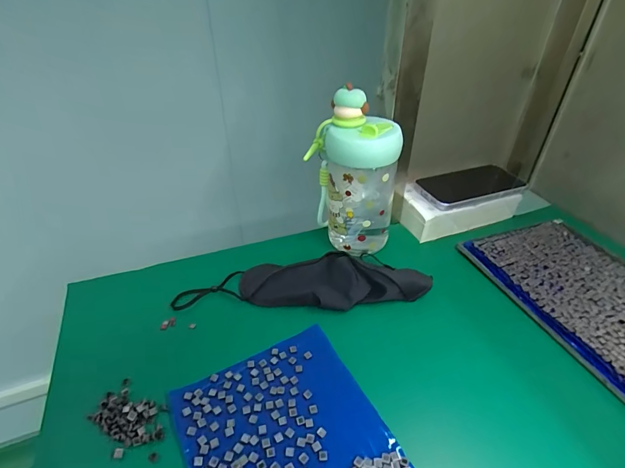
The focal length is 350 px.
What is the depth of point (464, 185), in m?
0.507
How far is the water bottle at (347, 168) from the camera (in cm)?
43.1
